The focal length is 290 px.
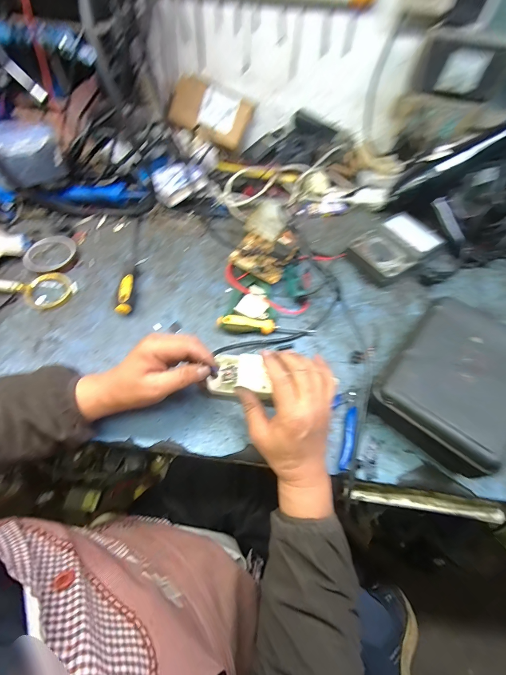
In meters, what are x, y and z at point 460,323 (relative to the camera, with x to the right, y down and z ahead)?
(0.320, -0.021, 0.445)

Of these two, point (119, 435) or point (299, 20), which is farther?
point (299, 20)

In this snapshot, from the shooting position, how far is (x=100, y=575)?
0.852 feet

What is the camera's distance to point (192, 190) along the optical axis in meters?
0.604

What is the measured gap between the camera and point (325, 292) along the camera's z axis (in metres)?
0.545

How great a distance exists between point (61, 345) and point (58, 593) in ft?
1.105

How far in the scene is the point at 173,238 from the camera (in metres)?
0.605

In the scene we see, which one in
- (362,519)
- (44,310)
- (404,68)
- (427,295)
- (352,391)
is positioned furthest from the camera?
(362,519)

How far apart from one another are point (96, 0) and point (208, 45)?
357 mm

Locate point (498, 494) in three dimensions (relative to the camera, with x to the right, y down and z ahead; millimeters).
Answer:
(325, 207, 382)

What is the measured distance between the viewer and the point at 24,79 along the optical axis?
516 mm

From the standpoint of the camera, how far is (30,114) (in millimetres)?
631

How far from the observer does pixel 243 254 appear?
0.525 meters

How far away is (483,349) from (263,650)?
45.8cm

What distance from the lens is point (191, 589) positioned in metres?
0.333

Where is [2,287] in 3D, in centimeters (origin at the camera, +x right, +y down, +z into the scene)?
(-43.6, -8.8, 50.3)

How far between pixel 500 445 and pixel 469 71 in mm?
721

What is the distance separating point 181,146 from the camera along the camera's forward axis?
684 mm

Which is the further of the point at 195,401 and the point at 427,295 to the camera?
the point at 427,295

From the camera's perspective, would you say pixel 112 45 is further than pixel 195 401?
Yes

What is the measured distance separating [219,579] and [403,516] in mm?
950

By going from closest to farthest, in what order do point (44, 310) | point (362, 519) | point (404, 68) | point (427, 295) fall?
point (44, 310) → point (427, 295) → point (404, 68) → point (362, 519)

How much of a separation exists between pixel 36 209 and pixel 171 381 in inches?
22.04
